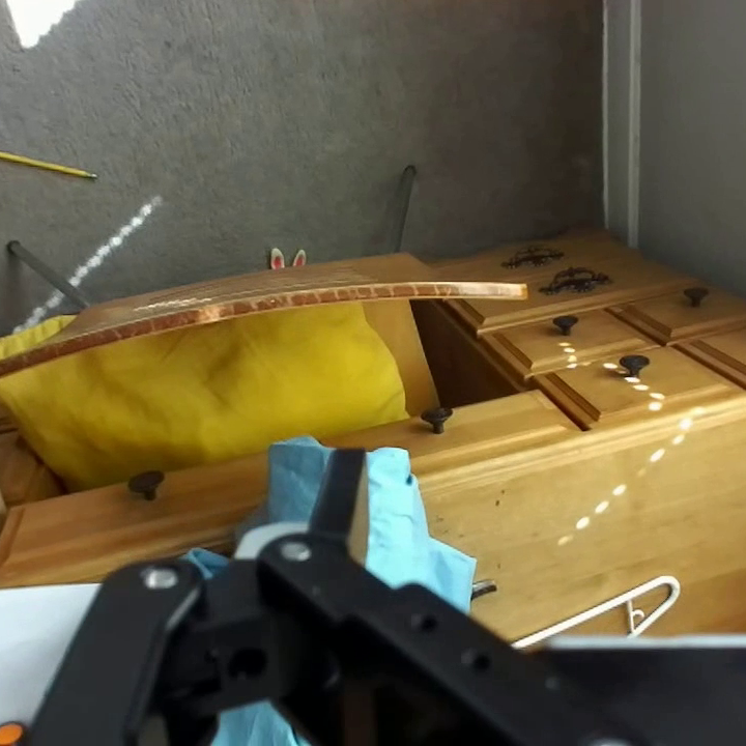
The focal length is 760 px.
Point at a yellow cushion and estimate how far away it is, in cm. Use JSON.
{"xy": [210, 394], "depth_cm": 80.2}
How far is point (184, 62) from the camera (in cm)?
113.2
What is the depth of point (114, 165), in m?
1.162
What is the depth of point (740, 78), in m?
0.955
